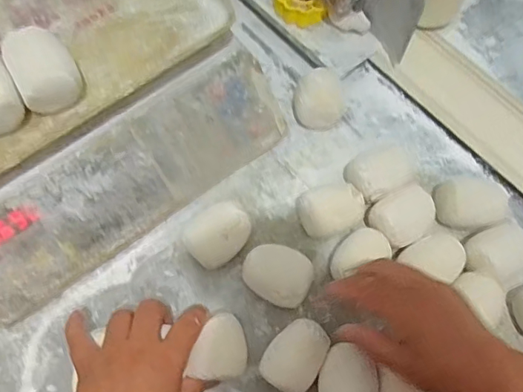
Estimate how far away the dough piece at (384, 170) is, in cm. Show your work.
Edge pixels: (346, 182), (406, 150)
Physical size ≈ 6.8 cm
Apparent size = √((406 - 346)² + (182 - 150)²) = 68 px
Focal length ≈ 480 px
Distance = focal length · physical size / apparent size = 480 · 6.8 / 68 = 48.0 cm
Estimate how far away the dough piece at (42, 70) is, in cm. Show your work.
Edge pixels: (22, 27), (63, 111)
Physical size ≈ 7.3 cm
Apparent size = √((63 - 22)² + (111 - 27)²) = 93 px
Distance = focal length · physical size / apparent size = 480 · 7.3 / 93 = 37.7 cm
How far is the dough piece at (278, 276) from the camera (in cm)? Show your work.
Edge pixels: (242, 276), (314, 276)
Physical size ≈ 6.6 cm
Apparent size = 314 - 242 = 72 px
Distance = focal length · physical size / apparent size = 480 · 6.6 / 72 = 44.0 cm
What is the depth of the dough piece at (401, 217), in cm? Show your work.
Edge pixels: (384, 235), (427, 192)
Physical size ≈ 5.9 cm
Apparent size = √((427 - 384)² + (235 - 192)²) = 61 px
Distance = focal length · physical size / apparent size = 480 · 5.9 / 61 = 46.4 cm
